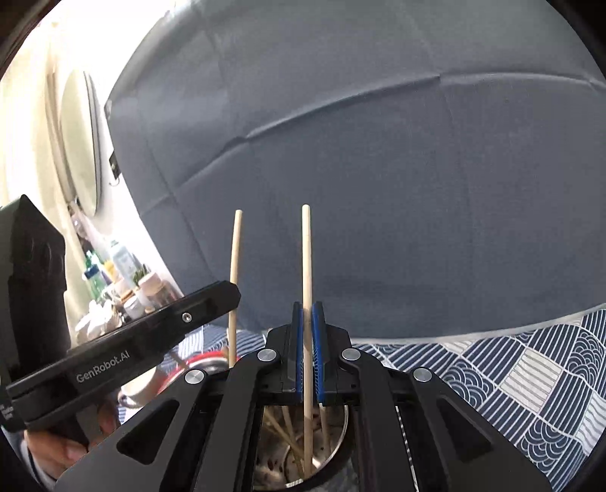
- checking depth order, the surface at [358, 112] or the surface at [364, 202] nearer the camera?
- the surface at [358, 112]
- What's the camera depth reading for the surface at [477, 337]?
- 23.6 cm
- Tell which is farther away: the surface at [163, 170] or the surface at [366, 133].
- the surface at [163, 170]
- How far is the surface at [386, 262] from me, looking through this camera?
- 24.5 cm
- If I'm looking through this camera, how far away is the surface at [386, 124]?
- 17.1 cm
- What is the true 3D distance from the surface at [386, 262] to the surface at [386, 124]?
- 14.4 cm
